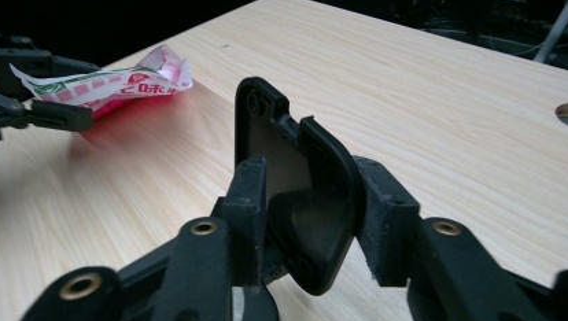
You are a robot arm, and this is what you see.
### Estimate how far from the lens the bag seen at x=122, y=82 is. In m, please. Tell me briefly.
The camera is separated from the bag seen at x=122, y=82 by 0.287 meters.

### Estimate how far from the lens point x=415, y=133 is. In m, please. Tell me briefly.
The camera is separated from point x=415, y=133 by 0.308 meters.

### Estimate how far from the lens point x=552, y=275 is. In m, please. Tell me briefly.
The camera is separated from point x=552, y=275 by 0.205 meters.

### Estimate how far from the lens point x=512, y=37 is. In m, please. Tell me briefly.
The camera is separated from point x=512, y=37 by 1.609 meters.

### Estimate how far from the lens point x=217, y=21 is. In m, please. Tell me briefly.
The camera is separated from point x=217, y=21 by 0.549 meters.

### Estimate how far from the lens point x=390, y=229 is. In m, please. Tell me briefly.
The camera is separated from point x=390, y=229 by 0.072 meters.

